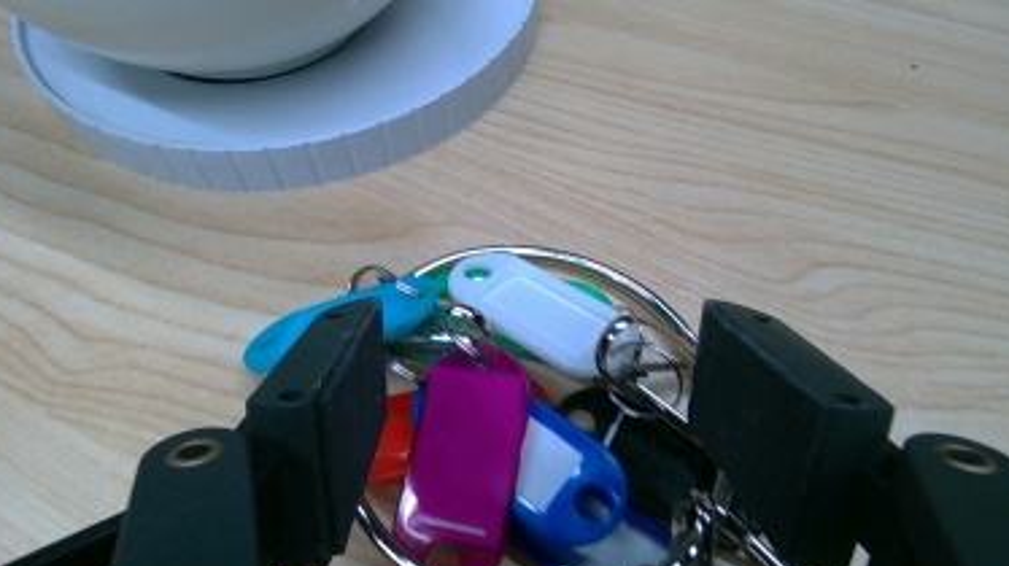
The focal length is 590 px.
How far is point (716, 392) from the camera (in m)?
0.09
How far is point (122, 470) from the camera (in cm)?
12.7
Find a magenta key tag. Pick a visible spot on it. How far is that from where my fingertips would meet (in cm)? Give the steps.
Where the fingertips would meet: pixel (539, 357), depth ≈ 11.2 cm
Magenta key tag: pixel (451, 518), depth ≈ 10.6 cm
Forward = object depth - fingertip depth = 10.6 - 11.2 = -0.6 cm
Right of the fingertips ≈ -1.6 cm
Down from the fingertips ≈ 2.9 cm
Total distance = sqrt(forward^2 + right^2 + down^2) = sqrt((-0.6)^2 + (-1.6)^2 + 2.9^2) = 3.4 cm
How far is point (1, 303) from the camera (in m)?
0.15
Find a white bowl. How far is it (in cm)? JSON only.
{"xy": [214, 39], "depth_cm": 13.1}
